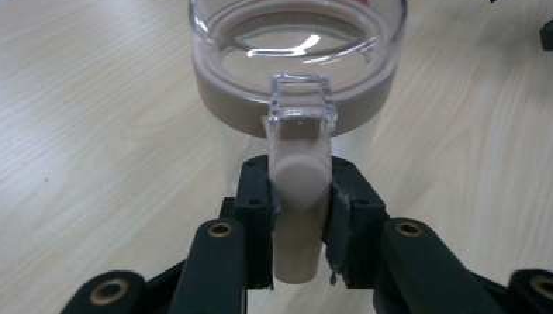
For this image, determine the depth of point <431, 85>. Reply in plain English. Around 24.4 centimetres.
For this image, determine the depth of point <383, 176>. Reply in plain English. Around 18.7 centimetres.
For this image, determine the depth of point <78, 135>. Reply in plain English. Around 21.9 centimetres.
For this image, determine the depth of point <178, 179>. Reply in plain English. Around 19.2 centimetres.
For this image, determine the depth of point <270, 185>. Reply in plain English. Around 8.6 centimetres.
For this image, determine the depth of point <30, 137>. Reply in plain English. Around 21.9 centimetres.
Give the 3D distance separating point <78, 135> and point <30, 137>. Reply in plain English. They're about 3.6 centimetres apart.
